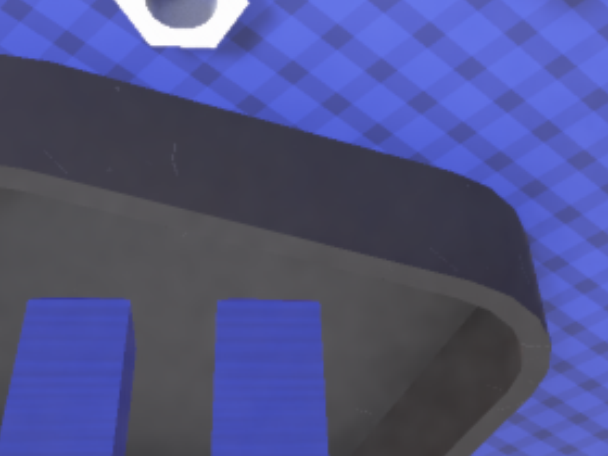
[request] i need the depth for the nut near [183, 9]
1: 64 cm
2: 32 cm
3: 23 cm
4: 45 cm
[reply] 3
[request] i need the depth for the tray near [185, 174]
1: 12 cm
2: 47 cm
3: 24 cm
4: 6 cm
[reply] 3
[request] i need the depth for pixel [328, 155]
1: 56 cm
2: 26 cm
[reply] 2
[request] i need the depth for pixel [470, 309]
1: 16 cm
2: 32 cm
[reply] 2
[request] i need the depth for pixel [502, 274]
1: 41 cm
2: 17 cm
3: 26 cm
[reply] 3
